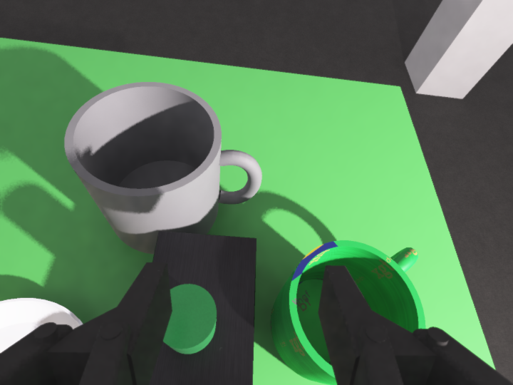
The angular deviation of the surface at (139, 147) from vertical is 0°.
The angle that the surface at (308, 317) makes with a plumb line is 90°.
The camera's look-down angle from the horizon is 58°.
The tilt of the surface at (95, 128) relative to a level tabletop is 90°.
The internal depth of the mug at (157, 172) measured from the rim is 78 millimetres.
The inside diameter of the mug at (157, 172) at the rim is 77 millimetres.
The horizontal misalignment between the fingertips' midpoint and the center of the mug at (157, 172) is 110 millimetres.
